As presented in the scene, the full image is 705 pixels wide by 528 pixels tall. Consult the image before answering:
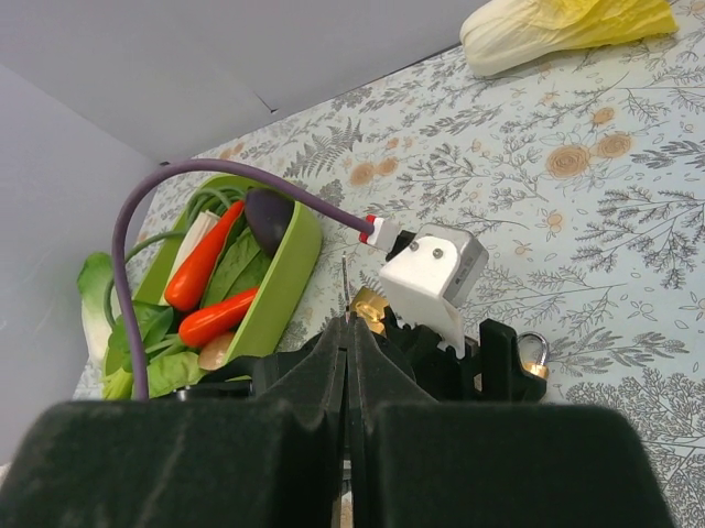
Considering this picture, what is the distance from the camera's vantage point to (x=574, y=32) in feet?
1.41

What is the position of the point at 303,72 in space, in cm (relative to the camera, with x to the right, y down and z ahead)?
(-8.1, -32.4, 70.9)

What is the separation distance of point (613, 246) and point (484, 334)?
17.7 centimetres

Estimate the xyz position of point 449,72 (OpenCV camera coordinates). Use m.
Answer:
(0.130, -0.265, 0.578)

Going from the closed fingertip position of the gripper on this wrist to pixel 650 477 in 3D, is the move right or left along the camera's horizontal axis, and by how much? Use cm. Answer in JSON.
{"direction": "right", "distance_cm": 2.3}

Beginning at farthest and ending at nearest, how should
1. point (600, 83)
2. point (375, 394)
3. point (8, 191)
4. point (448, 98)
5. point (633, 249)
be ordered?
1. point (8, 191)
2. point (448, 98)
3. point (600, 83)
4. point (633, 249)
5. point (375, 394)

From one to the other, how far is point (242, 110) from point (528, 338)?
2.227 feet

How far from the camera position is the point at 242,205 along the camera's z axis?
61.0 cm

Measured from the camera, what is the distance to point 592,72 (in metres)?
0.45

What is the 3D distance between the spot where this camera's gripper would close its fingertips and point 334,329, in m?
0.02

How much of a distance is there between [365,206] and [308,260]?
0.334 ft

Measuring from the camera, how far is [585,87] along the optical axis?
44.6 cm

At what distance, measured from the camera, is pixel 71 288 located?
2.837ft

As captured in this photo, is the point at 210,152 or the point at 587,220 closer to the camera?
the point at 587,220

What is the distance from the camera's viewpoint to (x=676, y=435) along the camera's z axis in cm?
29.1

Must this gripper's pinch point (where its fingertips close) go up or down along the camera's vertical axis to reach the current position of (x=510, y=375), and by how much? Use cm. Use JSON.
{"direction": "down", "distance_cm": 4.8}

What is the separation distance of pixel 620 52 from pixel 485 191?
19.5 cm

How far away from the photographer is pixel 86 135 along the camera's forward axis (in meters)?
0.92

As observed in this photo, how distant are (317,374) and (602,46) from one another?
52.2 cm

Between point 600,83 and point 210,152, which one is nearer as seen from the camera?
point 600,83

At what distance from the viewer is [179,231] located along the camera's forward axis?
0.66 metres

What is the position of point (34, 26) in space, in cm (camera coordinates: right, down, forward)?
(-53.4, -40.7, 72.0)

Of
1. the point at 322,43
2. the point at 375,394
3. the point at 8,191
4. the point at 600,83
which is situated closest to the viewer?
the point at 375,394

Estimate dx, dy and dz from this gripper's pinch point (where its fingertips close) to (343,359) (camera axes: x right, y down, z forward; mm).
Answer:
(-1, 2, -46)

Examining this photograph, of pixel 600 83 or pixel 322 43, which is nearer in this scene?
pixel 600 83

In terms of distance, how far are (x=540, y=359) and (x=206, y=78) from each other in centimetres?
71.0

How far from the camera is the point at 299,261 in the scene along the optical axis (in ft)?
1.72
